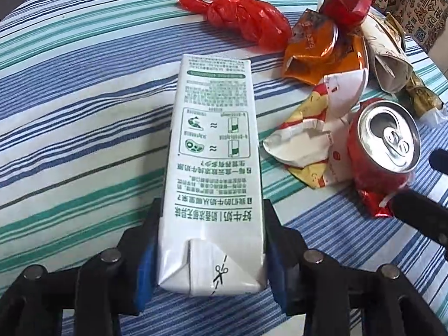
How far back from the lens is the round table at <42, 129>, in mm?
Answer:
161 millimeters
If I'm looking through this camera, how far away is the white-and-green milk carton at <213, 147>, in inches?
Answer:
4.6 inches
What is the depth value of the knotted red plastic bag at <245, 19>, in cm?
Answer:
21.9 centimeters
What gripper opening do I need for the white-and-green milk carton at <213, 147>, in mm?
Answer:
40 millimeters
